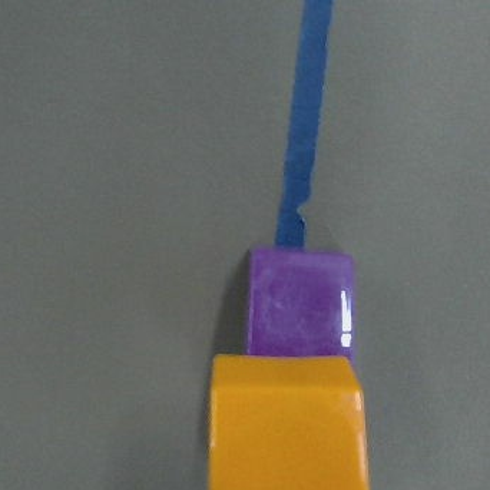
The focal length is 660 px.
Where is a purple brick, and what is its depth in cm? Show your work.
Position in the image: (301, 290)
Edges: (250, 301), (353, 303)
Apparent size = √((353 - 250)² + (303 - 301)²) = 103 px
Physical size ≈ 3.1 cm
Depth = focal length × physical size / apparent size = 660 × 3.1 / 103 = 19.9 cm
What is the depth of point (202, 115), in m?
0.219
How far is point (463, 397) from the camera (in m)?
0.221
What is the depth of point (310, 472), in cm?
14.3
